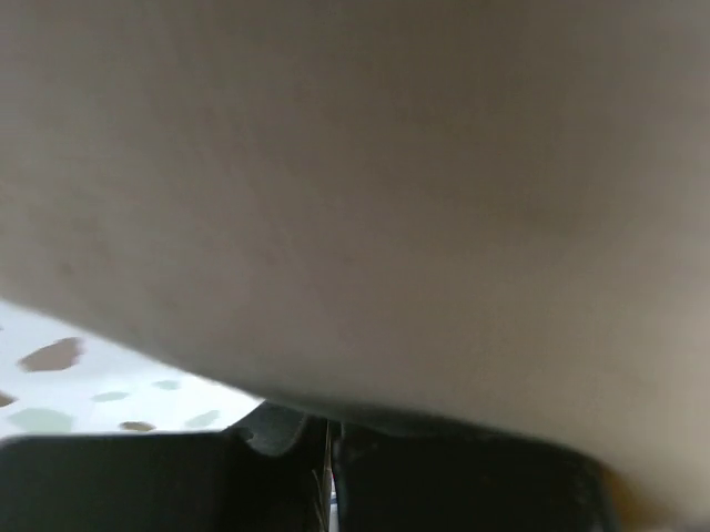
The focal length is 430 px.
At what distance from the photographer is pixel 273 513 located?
5.0 centimetres

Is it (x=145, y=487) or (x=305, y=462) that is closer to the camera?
(x=145, y=487)

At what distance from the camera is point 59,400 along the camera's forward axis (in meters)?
0.15

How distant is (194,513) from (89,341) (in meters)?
0.12

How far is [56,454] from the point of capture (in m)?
0.03

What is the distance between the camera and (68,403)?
0.16 meters

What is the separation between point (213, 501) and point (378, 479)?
1.2cm

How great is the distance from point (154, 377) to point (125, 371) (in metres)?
0.01

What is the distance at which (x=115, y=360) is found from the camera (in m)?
0.14

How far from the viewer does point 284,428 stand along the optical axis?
7.5 centimetres

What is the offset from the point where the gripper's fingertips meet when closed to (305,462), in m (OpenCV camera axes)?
(0.001, -0.001, -0.096)

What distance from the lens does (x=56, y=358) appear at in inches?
5.29

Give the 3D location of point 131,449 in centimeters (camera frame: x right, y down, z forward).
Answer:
(-1.8, 1.4, 3.3)

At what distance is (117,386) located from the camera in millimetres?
155

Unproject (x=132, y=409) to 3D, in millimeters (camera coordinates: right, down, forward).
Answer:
(-91, 56, 171)

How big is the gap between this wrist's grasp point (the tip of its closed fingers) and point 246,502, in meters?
0.11

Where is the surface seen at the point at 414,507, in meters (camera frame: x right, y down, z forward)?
(0.004, 0.017, 0.030)

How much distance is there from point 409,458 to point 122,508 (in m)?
0.02

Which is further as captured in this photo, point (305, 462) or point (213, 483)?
point (305, 462)

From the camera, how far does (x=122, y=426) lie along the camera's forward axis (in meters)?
0.18

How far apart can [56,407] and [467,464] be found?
17.5 cm
